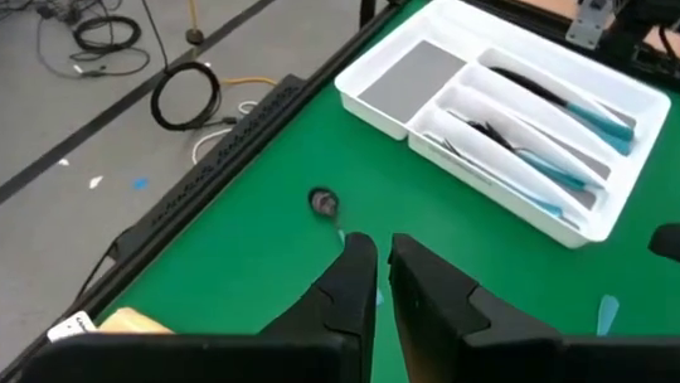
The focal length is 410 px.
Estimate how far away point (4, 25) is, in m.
2.017
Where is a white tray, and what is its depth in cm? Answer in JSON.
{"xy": [421, 86], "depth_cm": 62.9}
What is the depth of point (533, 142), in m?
0.556
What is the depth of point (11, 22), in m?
2.032
